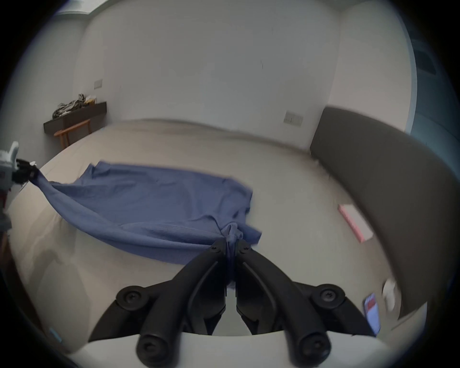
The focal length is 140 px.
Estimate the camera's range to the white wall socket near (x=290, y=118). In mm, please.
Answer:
1059 millimetres
